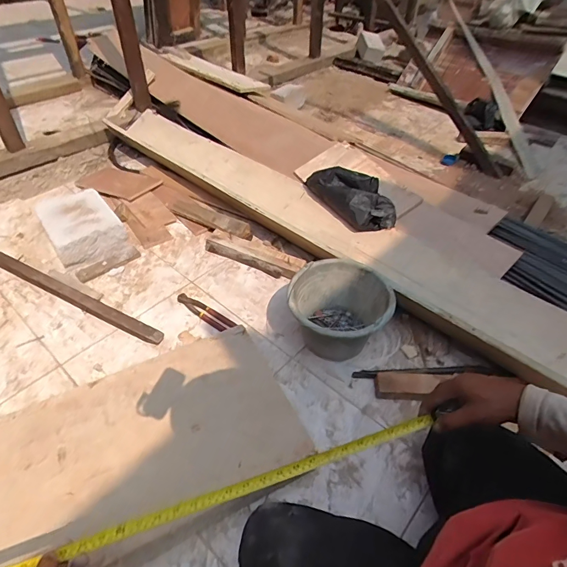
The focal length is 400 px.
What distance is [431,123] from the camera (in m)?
2.060

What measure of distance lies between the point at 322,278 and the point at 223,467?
1.681ft

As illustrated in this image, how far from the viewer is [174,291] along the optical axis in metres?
1.133

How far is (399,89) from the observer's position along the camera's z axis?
2.380m

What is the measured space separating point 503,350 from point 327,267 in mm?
437

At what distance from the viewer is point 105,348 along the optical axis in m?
1.005

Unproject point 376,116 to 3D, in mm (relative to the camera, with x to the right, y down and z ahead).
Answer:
(504, -910, 2149)

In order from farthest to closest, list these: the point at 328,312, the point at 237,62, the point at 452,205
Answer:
the point at 237,62 → the point at 452,205 → the point at 328,312

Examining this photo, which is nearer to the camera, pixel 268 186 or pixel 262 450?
pixel 262 450

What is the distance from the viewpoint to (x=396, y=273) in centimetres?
111.5

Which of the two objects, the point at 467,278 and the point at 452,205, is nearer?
the point at 467,278

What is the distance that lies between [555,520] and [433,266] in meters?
0.793

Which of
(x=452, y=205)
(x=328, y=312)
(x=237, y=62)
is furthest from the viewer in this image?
(x=237, y=62)

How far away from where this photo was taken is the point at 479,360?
0.975 meters

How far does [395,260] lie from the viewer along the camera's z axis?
1.124m

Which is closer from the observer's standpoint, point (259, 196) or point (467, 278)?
point (467, 278)

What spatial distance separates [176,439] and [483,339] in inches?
26.60

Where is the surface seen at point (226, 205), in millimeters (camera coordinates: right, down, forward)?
(-201, -276, 1394)

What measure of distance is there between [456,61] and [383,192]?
55.76 inches

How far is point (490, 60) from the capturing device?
2.100 m

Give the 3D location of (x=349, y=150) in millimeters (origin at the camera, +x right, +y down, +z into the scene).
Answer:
(229, -464, 1376)

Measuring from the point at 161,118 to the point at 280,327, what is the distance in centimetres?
121.7

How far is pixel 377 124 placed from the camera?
198.1cm
